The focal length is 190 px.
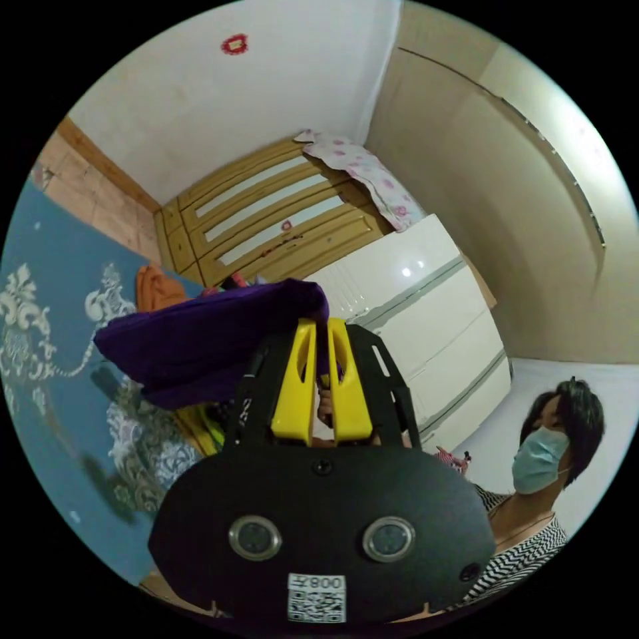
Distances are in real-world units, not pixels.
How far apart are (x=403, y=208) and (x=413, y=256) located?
2.124ft

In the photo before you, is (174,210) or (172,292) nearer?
(172,292)

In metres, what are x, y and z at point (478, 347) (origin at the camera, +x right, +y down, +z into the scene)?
(1.989, 0.265, 1.863)

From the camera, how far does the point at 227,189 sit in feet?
6.603

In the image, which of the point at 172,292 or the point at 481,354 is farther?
the point at 481,354

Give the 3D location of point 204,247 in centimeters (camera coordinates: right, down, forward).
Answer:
(-147.0, -99.0, 196.8)

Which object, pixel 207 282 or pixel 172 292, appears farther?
pixel 207 282

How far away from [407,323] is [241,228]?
2.221m

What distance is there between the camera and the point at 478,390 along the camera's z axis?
1.827m

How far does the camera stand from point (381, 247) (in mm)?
1898

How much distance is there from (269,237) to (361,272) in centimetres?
112.9

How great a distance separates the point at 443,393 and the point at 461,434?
2.431 feet

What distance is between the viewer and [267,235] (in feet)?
6.535

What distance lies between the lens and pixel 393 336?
1.872 metres

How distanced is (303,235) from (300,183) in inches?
33.81

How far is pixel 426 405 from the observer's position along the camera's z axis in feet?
6.033

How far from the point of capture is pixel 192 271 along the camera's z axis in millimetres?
1876

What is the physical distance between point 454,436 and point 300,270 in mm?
2796

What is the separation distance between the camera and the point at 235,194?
6.621ft

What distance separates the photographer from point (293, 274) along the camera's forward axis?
1.912 meters

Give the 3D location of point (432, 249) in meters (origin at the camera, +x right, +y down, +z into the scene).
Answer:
(1.333, -0.909, 1.902)
